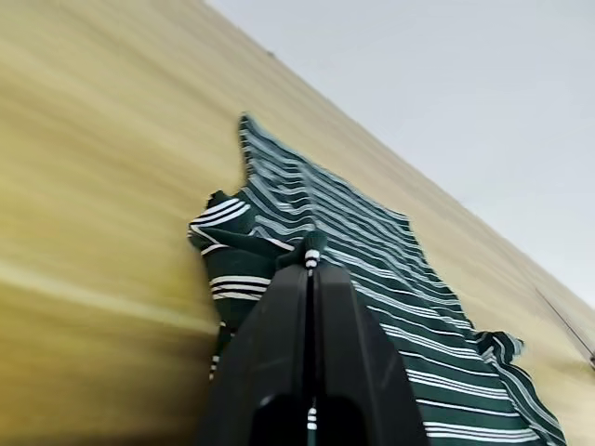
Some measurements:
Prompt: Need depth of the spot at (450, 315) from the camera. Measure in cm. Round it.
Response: around 29cm

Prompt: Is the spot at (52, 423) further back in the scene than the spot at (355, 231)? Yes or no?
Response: no

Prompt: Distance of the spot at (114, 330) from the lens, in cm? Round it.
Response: around 12cm

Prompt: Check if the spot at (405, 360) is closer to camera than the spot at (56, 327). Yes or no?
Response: no

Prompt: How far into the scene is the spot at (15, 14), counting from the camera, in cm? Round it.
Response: around 21cm

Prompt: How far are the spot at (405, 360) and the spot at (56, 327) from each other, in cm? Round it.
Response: around 19cm

